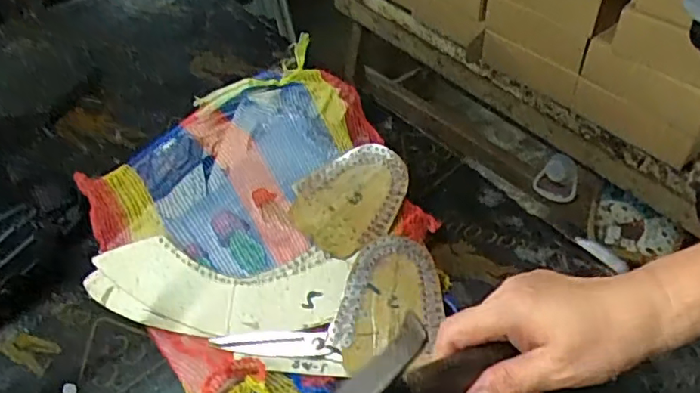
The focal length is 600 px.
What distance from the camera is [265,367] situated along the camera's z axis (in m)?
0.443

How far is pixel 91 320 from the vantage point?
49.3cm

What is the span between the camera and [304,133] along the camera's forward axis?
538 mm

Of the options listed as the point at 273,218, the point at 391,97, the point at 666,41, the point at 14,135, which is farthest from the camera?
the point at 391,97

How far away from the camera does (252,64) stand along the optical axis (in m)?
0.727

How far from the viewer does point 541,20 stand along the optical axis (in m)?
0.972

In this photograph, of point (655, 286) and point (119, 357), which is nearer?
point (655, 286)

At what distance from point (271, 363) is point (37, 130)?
419mm

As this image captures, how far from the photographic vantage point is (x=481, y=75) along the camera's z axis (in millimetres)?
1206

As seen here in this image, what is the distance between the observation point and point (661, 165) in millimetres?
948

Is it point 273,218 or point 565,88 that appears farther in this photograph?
point 565,88

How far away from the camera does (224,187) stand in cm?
52.8

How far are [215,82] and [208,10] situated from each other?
0.513ft

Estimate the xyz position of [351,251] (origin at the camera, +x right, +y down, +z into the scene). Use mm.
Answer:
(1, 44, 481)

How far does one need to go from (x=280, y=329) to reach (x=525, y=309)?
212 mm

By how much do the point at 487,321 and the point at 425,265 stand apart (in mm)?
153

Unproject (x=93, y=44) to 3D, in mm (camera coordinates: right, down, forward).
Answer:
(-323, -191, 750)

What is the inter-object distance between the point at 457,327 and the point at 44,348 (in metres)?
0.341

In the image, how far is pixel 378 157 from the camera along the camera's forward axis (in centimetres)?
51.0

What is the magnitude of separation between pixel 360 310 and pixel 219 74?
0.400 metres

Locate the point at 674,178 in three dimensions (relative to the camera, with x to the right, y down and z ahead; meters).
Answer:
(0.517, -0.028, 0.949)

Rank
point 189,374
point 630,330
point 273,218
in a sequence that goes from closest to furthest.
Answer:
point 630,330 < point 189,374 < point 273,218

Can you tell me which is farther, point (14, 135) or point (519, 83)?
point (519, 83)
